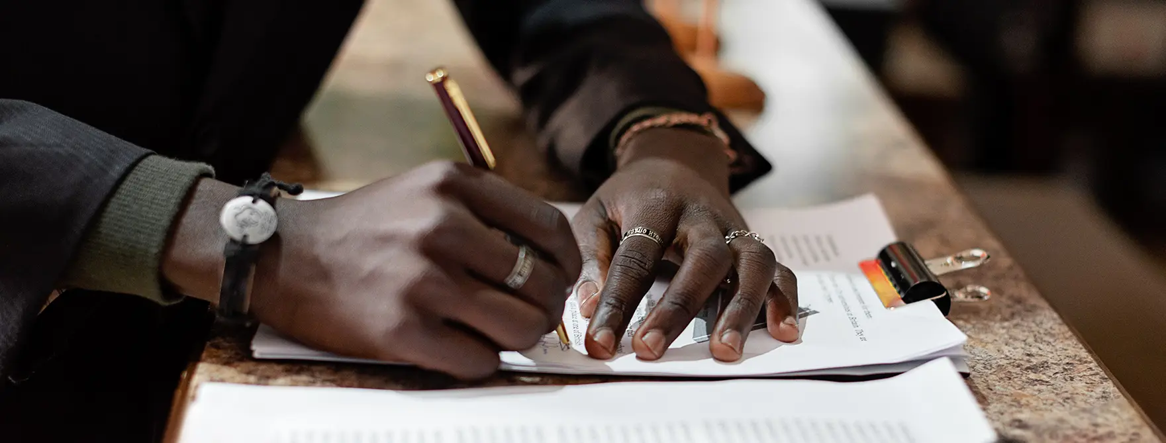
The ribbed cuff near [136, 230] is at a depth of 51.0 centimeters.
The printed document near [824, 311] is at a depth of 57.6 centimeters.
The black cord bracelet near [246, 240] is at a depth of 50.4 centimeters.
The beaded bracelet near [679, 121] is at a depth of 70.0 centimeters.
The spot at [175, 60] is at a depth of 67.3 centimeters.
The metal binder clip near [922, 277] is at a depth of 58.5 centimeters.
